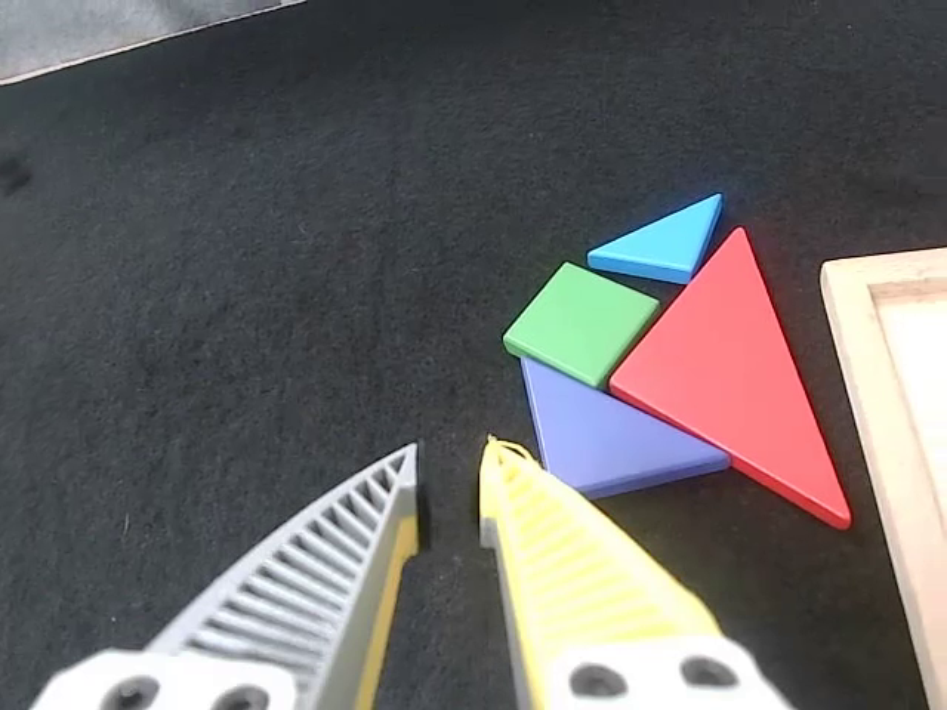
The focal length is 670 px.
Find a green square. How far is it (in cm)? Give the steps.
Pixel: (583, 321)
Opposite edges: (530, 304), (631, 346)
Size in pixels = sqrt((631 - 530)^2 + (346 - 304)^2) = 109 px
True size ≈ 3.4 cm
Depth = focal length * true size / size in pixels = 670 * 3.4 / 109 = 20.9 cm
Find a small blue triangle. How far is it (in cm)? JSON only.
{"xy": [666, 250], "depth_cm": 21.5}
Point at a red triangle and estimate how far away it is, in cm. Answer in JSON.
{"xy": [712, 369], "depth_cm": 18.8}
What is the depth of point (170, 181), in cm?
31.9
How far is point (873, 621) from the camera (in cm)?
15.4
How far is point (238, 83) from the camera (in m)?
0.35
